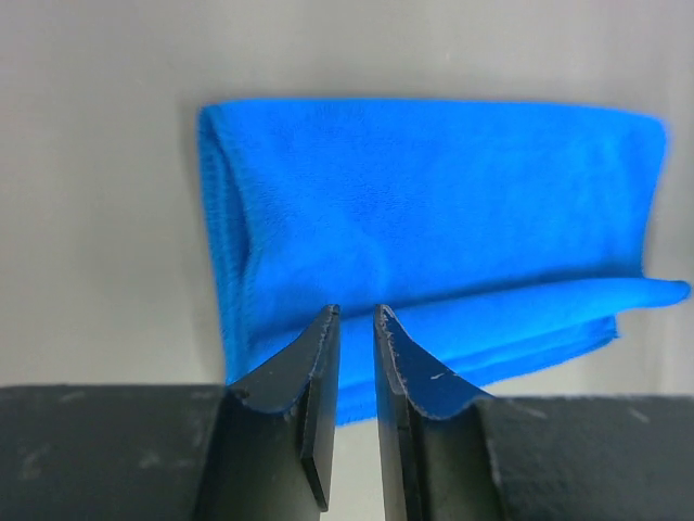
Nearer to camera: pixel 602,173, or pixel 323,295?
Pixel 323,295.
Guess how far pixel 11,259 is from the lens.
Approximately 16.2 centimetres.
Along the viewing direction, how far away is pixel 97,127?
Approximately 16.7 centimetres.
Pixel 11,259 to pixel 337,204, how far?
Approximately 13.2 centimetres.
Could you estimate how far pixel 337,204 is from the camera?
Approximately 19.5 centimetres.
